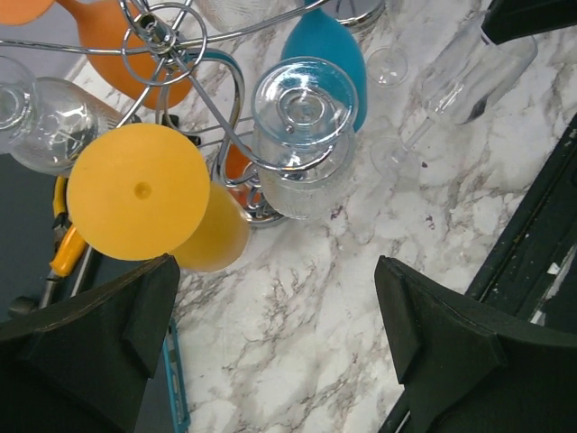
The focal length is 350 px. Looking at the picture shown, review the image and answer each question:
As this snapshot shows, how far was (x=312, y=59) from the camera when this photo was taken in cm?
19.1

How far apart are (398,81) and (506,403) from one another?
547mm

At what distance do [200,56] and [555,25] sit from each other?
0.270m

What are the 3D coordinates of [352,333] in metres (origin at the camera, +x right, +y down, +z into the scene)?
(0.085, 0.156, 0.490)

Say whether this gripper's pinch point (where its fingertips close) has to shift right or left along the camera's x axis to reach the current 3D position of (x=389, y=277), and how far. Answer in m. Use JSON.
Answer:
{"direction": "right", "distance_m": 0.044}

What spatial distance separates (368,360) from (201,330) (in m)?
0.239

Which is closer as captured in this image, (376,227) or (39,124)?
(39,124)

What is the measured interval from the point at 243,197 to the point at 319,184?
0.308 metres

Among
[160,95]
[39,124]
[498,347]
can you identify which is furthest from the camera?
[160,95]

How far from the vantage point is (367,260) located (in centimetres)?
50.2

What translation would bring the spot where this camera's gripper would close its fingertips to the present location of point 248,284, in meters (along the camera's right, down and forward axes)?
(-0.056, 0.073, 0.364)

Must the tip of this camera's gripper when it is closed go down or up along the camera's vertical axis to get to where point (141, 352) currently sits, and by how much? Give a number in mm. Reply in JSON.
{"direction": "down", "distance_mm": 25}

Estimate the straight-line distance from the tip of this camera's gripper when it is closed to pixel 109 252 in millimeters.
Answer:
94

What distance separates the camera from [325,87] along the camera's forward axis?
0.620 feet

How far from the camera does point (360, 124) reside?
0.336m

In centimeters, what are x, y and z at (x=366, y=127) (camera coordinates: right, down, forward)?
(11.3, -14.0, 53.1)

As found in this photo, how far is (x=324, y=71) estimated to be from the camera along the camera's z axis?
7.46 inches

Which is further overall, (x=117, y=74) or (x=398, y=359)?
(x=117, y=74)

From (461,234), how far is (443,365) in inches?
17.84

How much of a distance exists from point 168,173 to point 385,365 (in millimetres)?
413

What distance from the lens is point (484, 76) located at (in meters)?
0.317

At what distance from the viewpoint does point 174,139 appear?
0.631 ft

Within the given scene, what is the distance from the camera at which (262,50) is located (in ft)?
1.859

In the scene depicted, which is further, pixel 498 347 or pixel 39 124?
pixel 39 124

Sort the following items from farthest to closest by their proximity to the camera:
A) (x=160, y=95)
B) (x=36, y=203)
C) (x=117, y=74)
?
1. (x=36, y=203)
2. (x=117, y=74)
3. (x=160, y=95)

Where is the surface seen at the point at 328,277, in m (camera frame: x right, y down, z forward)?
(0.053, 0.080, 0.504)

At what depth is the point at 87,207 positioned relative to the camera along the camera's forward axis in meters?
0.186
